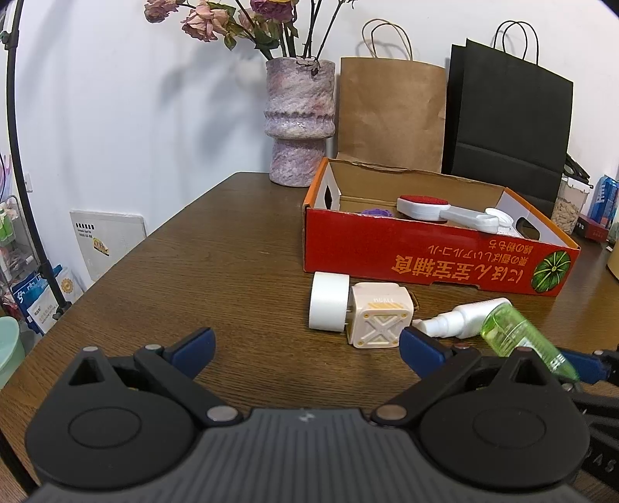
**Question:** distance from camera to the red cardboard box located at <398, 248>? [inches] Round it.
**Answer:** Depth: 10 inches.

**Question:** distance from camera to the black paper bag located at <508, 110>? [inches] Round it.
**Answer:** Depth: 15 inches.

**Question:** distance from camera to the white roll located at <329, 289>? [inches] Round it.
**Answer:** Depth: 8 inches.

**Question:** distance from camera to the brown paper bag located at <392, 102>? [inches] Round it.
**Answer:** Depth: 18 inches.

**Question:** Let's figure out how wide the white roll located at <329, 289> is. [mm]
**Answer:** Something like 25 millimeters.

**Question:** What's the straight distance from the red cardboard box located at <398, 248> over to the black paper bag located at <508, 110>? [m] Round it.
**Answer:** Approximately 0.39 meters.

